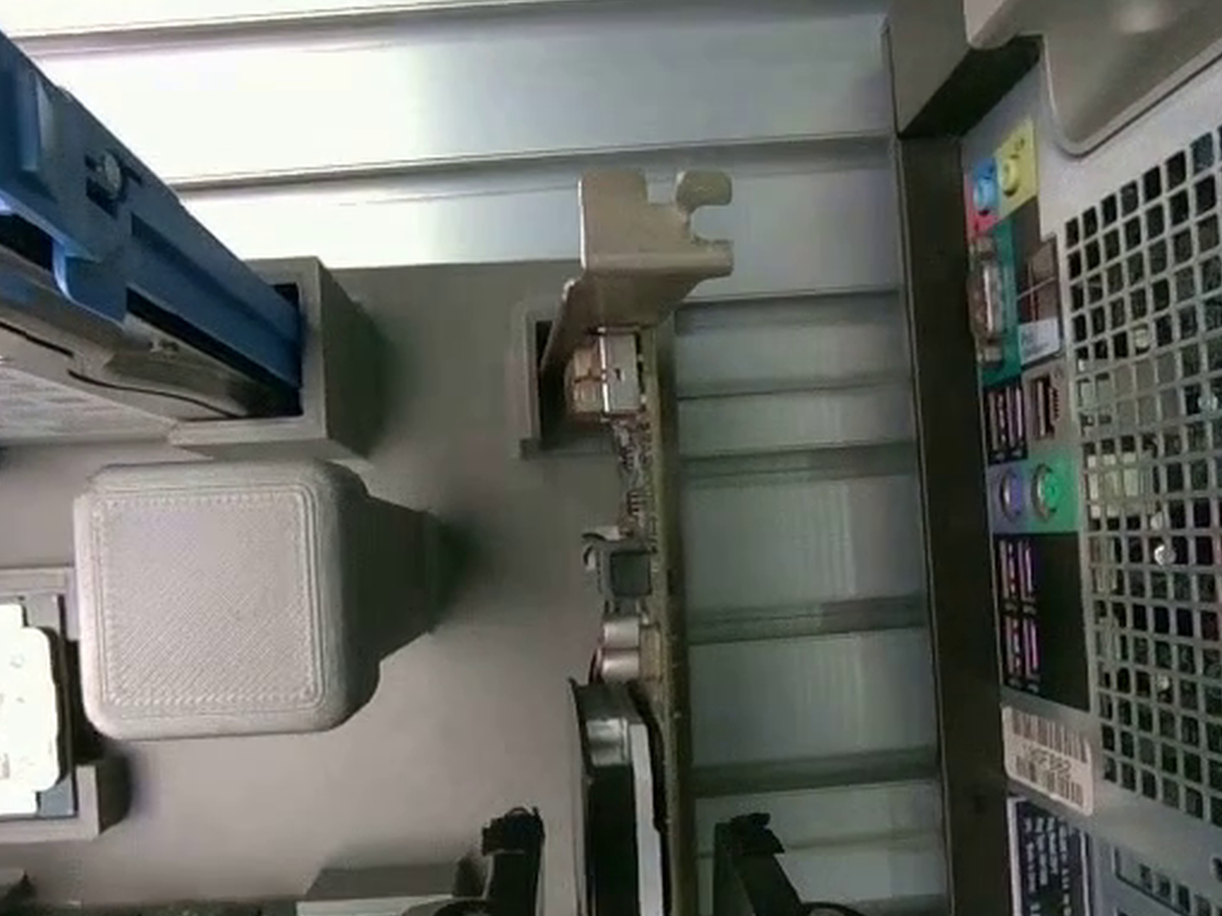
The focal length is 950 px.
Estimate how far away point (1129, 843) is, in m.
0.178
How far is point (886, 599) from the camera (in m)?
0.242
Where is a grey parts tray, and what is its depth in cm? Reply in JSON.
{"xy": [465, 721], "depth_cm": 23.7}
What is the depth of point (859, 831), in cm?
24.3
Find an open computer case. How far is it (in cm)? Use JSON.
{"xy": [1204, 455], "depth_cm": 15.0}
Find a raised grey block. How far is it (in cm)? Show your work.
Location: (209, 596)
Endpoints: (251, 462), (264, 732)
Size in the image = √((264 − 251)² + (732 − 462)²) = 270 px
Real size ≈ 2.8 cm
Distance = focal length × real size / size in the image = 950 × 2.8 / 270 = 9.9 cm
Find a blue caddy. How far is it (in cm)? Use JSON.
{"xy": [56, 147], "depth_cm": 9.7}
